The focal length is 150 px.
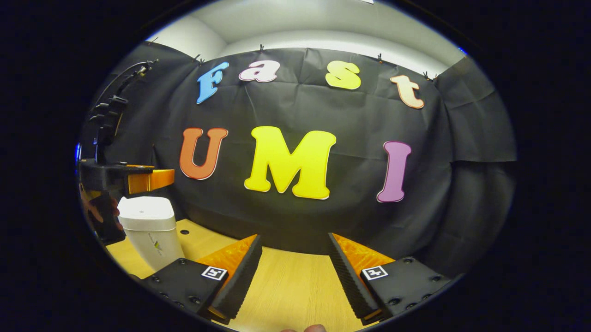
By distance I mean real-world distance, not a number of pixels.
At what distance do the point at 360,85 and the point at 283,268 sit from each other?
1.01 m

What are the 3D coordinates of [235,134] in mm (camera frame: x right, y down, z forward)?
(-267, -177, 584)

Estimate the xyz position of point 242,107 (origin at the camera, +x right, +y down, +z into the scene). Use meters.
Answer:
(-0.255, -0.332, 0.598)

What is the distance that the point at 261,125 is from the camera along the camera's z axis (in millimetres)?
574

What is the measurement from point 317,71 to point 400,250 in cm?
113.0

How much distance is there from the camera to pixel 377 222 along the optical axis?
0.51m

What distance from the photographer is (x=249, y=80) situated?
1.967ft

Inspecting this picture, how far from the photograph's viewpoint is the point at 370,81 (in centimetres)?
57.9

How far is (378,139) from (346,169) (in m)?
0.20

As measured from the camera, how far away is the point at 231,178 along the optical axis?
0.57 meters

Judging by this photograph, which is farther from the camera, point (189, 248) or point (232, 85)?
point (232, 85)

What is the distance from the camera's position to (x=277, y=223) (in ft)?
1.83

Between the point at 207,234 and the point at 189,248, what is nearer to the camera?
the point at 189,248

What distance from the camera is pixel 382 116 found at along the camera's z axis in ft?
1.77

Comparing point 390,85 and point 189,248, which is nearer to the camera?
point 189,248

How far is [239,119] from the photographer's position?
0.59 m

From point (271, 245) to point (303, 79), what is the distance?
35.91 inches

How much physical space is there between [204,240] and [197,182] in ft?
1.04

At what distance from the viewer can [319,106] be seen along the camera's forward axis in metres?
0.57

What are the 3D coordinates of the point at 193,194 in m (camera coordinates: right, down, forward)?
(-0.507, 0.135, 0.587)

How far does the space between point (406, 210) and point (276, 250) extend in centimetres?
62.4
